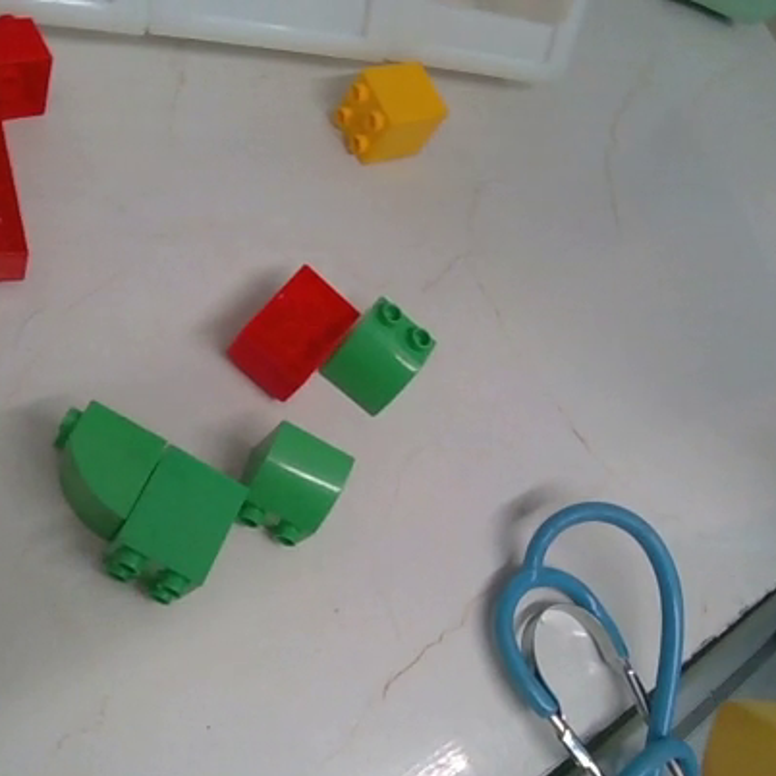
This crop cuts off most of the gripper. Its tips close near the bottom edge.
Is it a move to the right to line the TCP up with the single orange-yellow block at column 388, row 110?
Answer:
Yes
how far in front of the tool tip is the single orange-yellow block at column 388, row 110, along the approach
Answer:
Approximately 32.0 centimetres
